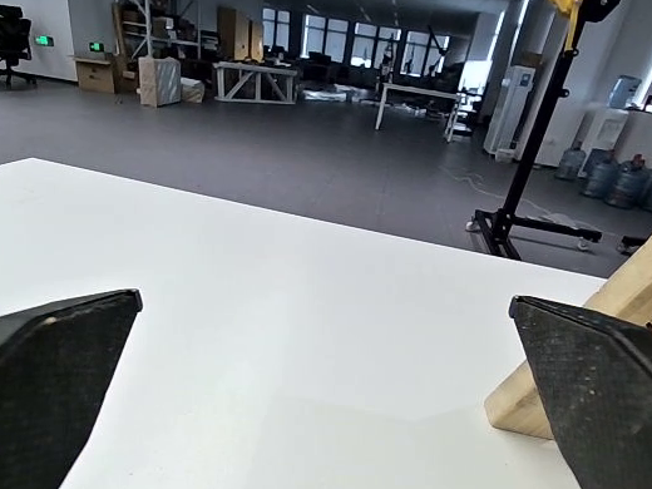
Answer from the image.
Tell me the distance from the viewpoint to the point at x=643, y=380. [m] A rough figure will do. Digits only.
0.06
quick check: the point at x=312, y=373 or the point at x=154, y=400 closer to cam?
point at x=154, y=400
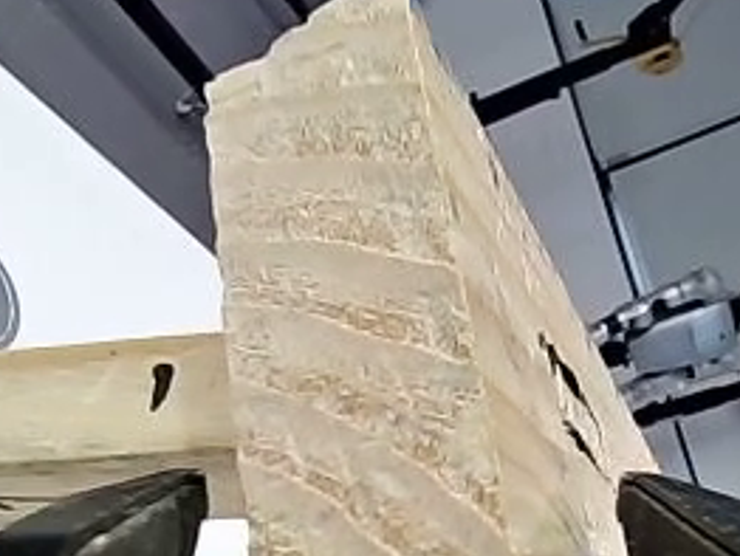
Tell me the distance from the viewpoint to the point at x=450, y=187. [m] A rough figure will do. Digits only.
0.11
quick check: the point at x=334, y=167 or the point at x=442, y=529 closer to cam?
point at x=442, y=529
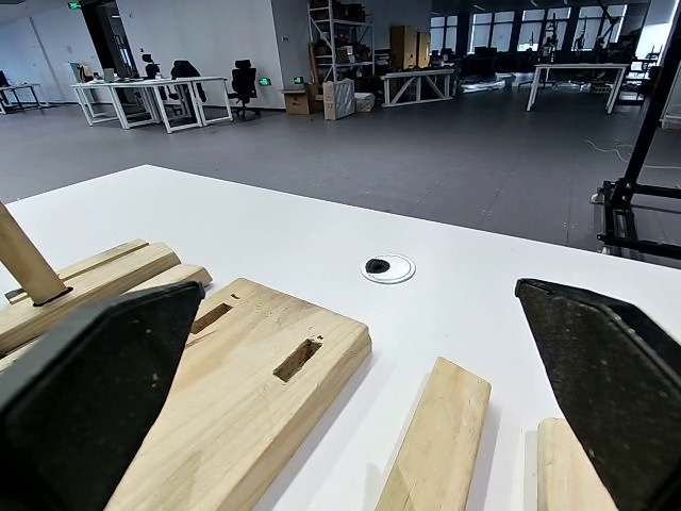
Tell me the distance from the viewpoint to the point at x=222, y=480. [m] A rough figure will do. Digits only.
0.15
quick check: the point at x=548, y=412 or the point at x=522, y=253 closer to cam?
point at x=548, y=412
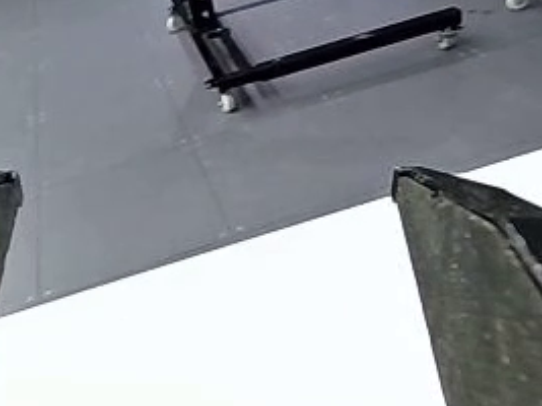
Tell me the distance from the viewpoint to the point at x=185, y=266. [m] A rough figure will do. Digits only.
0.41
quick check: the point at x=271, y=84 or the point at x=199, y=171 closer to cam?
point at x=199, y=171
